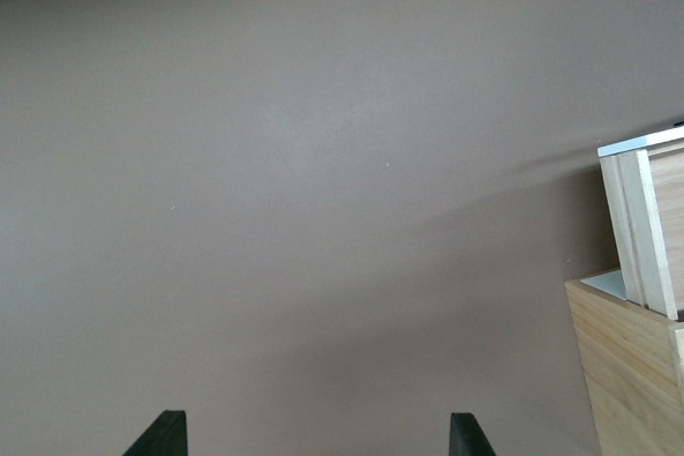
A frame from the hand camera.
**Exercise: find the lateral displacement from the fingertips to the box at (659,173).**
29.5 centimeters right

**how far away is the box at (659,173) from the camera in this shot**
roughly 40.6 centimeters

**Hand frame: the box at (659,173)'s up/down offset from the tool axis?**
11.3 centimeters up

